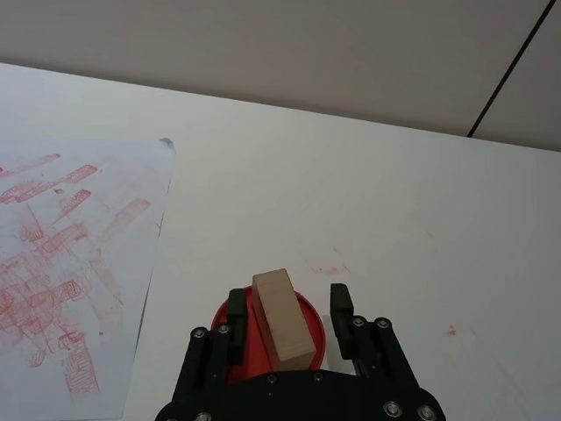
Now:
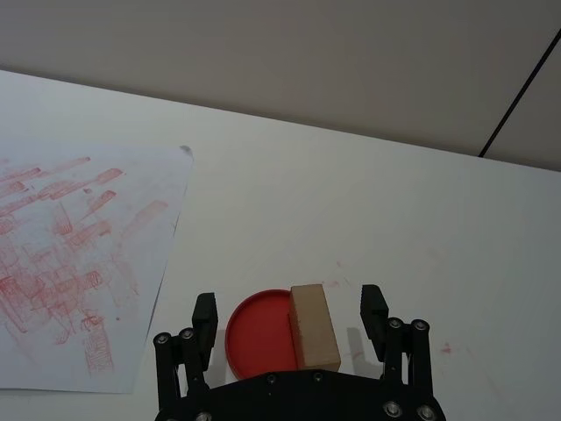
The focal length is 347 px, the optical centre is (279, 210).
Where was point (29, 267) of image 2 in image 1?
out of view
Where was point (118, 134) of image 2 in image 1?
[90, 128]
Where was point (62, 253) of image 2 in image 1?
[33, 262]
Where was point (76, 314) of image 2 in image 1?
[52, 331]
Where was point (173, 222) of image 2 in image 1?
[158, 221]
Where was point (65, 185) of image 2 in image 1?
[32, 186]
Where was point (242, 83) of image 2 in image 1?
[223, 69]
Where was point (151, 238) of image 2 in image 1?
[133, 240]
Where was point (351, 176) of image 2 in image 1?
[344, 164]
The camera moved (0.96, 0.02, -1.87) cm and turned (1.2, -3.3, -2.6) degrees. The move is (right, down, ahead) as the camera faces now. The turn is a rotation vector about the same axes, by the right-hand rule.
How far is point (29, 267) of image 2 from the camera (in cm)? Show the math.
In image 1: out of view, so can't triangulate
Depth ≈ 22.9 cm
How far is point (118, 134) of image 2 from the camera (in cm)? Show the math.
In image 1: (90, 128)
Lens distortion: small
Corrected for the turn = (90, 128) rotated by (-1.2, 3.3, 2.6) degrees = (120, 130)
Disparity in y = 130 - 134 = -4 px, too small to triangulate
Depth ≈ 32.0 cm
